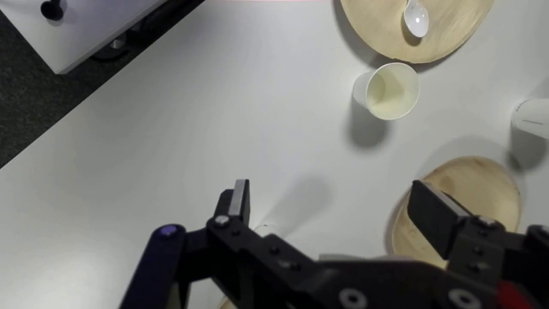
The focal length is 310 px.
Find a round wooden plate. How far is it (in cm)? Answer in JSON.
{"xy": [472, 180], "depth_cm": 57.3}
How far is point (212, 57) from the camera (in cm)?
47.3
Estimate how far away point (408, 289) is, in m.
0.088
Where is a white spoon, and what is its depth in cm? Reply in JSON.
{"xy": [416, 19], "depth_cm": 47.9}
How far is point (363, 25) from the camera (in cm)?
47.1
